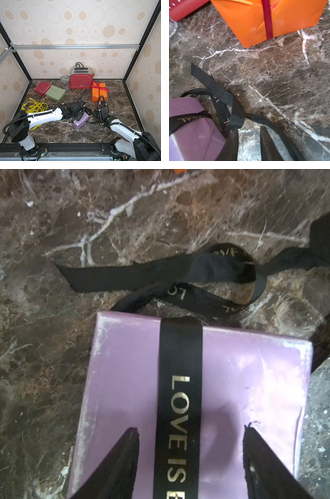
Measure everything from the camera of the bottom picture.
Q: Which way and how far, horizontally and vertically, to line the fingers up with the black lettered ribbon near (180,368)?
A: 0.2 in left / 0.9 in up
Q: Horizontal and vertical move so the jaws point at the slack knot near (257,269)?
A: 2.6 in right / 2.3 in up
Q: to point at the lilac gift box near (237,375) how must the gripper move in left right and up down
A: 1.1 in right / 0.8 in up
Q: What's the z-distance of the black lettered ribbon near (180,368) from the camera?
A: about 4.2 in
Q: How far does the hand have to reach forward to get level with the lilac gift box near (237,375)?
A: about 0.9 in
Q: How far must the end effector move forward until its tips are level with the slack knot near (257,269)?
A: about 5.1 in
